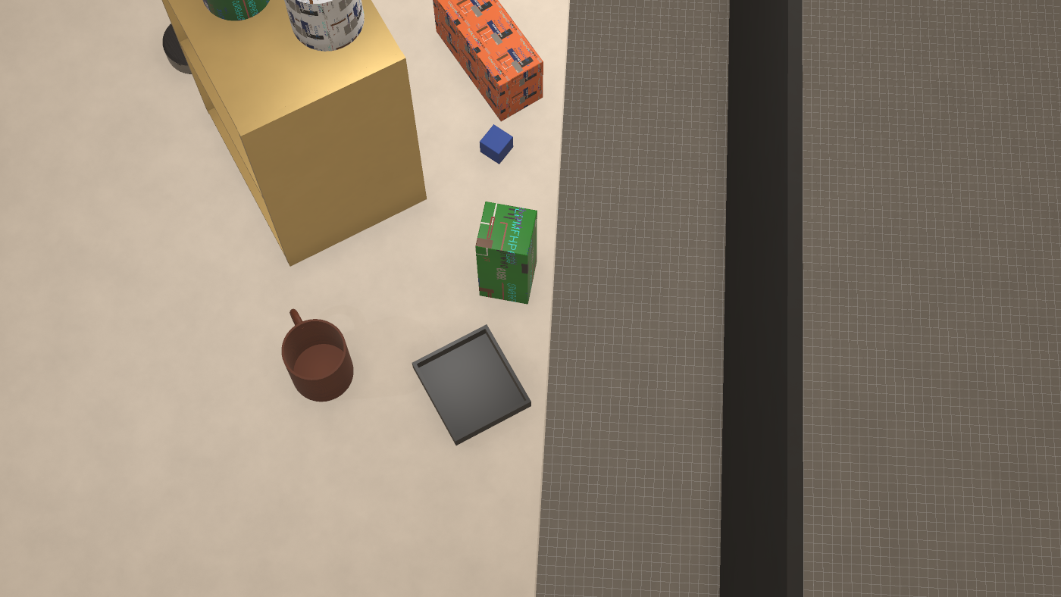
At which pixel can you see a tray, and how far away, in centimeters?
(471, 384), 219.2 centimeters

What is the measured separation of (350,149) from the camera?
6.706 ft

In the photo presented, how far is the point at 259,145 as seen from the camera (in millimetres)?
1918

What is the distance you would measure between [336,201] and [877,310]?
1200 mm

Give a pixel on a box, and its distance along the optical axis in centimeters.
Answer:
[491,53], 225.5 centimeters

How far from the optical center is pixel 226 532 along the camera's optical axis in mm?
2123

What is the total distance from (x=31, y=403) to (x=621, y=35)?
1.443m

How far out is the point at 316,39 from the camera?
74.17 inches

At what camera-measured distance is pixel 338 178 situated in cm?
209.7

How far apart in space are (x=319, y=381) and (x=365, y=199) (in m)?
0.265

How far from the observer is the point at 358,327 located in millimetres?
2225

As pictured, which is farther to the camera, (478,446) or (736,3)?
(736,3)

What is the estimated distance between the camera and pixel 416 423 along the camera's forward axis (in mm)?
2176

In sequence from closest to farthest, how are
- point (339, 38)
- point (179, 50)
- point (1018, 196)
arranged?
1. point (339, 38)
2. point (179, 50)
3. point (1018, 196)

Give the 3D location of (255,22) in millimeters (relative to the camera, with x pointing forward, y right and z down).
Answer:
(1931, -331, -333)

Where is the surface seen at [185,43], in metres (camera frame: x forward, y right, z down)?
(2.147, -0.462, -0.342)

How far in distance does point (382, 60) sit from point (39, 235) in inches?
26.15

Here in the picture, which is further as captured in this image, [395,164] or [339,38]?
[395,164]

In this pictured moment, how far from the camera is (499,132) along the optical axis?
229.4 cm
